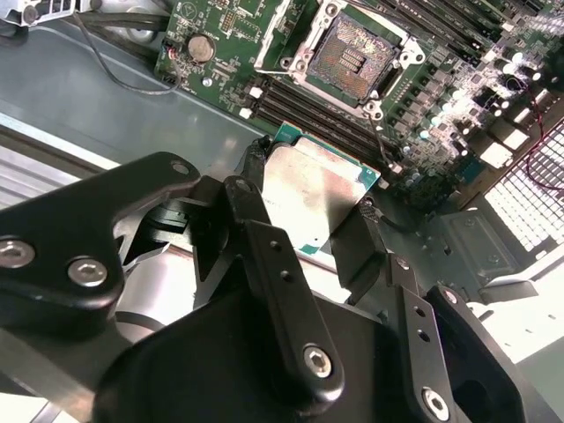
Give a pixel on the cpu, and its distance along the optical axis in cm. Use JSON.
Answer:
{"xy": [325, 176], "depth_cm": 15.5}

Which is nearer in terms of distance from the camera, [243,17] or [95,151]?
[95,151]

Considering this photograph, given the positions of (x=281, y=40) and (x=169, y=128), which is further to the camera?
(x=281, y=40)

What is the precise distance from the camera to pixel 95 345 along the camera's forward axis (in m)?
0.062

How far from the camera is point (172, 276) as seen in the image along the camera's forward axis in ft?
1.399

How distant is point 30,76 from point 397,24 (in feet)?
0.859

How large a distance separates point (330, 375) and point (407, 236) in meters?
0.273

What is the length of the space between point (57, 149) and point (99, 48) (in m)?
0.151

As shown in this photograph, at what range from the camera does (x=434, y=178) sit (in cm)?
34.8

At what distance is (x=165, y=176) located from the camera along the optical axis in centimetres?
9.9

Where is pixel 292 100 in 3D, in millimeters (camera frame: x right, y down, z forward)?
(10, -96, 306)

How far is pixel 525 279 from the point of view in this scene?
0.240m

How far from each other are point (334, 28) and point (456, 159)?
0.171 meters

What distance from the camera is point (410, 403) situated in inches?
2.62

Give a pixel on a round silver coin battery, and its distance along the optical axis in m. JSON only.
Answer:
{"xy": [201, 48], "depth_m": 0.280}

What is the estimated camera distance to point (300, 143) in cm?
15.0

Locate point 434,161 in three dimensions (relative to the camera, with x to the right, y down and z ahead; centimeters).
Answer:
(14.9, -4.7, 33.8)

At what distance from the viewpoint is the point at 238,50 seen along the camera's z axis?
0.936 feet

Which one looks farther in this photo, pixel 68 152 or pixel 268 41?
pixel 268 41
